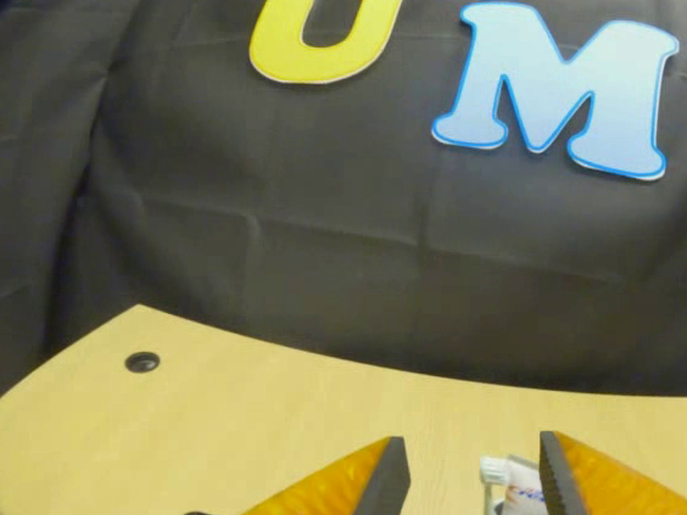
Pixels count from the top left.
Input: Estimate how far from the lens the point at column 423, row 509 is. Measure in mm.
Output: 348
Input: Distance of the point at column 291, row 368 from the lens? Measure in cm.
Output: 64.9
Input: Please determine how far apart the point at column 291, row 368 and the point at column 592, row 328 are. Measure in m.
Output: 0.622
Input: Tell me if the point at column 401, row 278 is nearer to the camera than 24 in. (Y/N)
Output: N
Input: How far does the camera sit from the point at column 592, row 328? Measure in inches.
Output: 26.9
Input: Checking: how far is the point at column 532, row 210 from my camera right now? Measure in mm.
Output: 687
